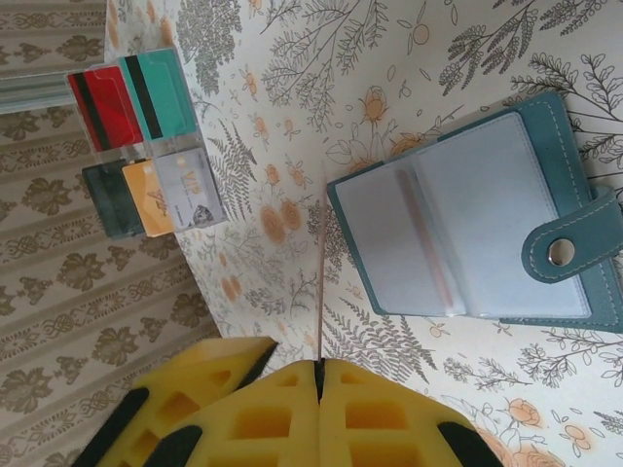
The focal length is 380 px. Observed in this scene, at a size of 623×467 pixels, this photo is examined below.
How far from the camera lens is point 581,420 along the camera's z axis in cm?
19.2

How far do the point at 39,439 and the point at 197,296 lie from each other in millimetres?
315

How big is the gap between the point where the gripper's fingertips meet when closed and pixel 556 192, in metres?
0.128

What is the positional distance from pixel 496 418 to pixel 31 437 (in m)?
0.664

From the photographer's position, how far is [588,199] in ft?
0.485

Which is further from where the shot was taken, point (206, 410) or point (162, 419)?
point (162, 419)

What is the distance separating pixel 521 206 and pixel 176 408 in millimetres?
158

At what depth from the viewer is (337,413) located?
6.5 centimetres

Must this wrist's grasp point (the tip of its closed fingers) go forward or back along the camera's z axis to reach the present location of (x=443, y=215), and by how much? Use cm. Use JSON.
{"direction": "forward", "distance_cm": 10.7}

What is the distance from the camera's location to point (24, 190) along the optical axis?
24.69 inches

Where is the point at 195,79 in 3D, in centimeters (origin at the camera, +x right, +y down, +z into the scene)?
(-12.3, -15.9, 39.1)

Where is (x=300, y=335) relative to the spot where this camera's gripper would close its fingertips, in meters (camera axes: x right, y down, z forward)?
(-0.017, 0.076, 0.325)

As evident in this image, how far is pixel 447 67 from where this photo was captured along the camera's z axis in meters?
0.181

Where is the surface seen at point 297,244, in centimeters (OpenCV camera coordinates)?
(-1.6, 1.1, 35.1)

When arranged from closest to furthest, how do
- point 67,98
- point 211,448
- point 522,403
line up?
point 211,448 < point 522,403 < point 67,98

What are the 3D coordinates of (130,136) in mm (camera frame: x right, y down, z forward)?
(-212, -112, 436)

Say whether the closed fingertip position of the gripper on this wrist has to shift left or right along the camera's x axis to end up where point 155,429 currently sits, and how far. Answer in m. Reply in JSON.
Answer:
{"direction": "left", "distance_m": 0.046}

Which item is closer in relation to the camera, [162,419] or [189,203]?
[162,419]

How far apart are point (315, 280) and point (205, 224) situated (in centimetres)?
17.7

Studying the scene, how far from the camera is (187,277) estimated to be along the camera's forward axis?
73.1cm

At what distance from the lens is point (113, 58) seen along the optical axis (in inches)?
22.90

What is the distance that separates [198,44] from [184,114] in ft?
0.270

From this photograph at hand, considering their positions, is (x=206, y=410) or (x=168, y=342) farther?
(x=168, y=342)

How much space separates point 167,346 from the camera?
2.262ft

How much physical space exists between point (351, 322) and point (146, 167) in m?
0.287

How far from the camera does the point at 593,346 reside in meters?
0.174

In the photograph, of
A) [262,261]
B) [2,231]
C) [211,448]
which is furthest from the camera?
[2,231]
